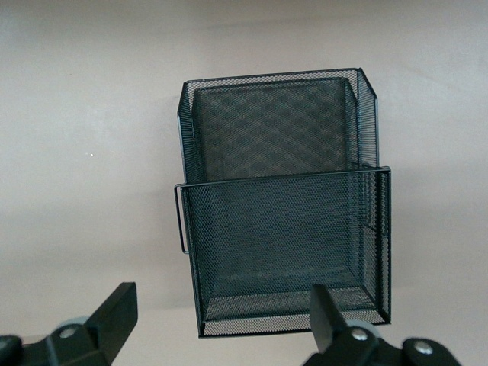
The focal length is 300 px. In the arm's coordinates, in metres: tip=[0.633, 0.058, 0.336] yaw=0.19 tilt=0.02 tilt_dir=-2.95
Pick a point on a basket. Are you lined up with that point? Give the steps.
Basket: at (284, 196)
Where the gripper would land: (241, 196)
Error right in the image ≈ 0.071 m
Error up in the image ≈ 0.000 m
Image right, in the arm's axes = (cos(yaw), sin(yaw)) = (cos(0.19), sin(0.19)) = (0.982, 0.189)
Image up, in the arm's axes = (-sin(yaw), cos(yaw)) = (-0.189, 0.982)
Move = error right * image right + error up * image up = 0.071 * (0.982, 0.189) + 0.000 * (-0.189, 0.982) = (0.070, 0.013) m
New position = tip + move = (0.633, 0.058) + (0.070, 0.013) = (0.703, 0.071) m
Length of the move = sqrt(0.070^2 + 0.013^2) = 0.071 m
Lined up (within 0.02 m)? 0.071 >= 0.02, so no
